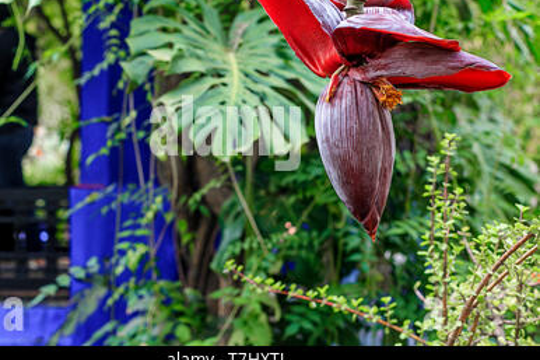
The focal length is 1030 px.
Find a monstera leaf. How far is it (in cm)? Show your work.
Position in the image: (224, 79)
Edge pixels: (136, 18), (307, 137)
Span in the image = √((307 - 136)² + (137 - 18)²) = 208 px
Physical span ≈ 40.4 cm
Distance from the camera = focal length · physical span / span in the image = 1030 · 40.4 / 208 = 200.1 cm
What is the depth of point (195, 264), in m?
2.455
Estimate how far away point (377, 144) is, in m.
1.139
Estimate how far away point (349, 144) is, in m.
1.137
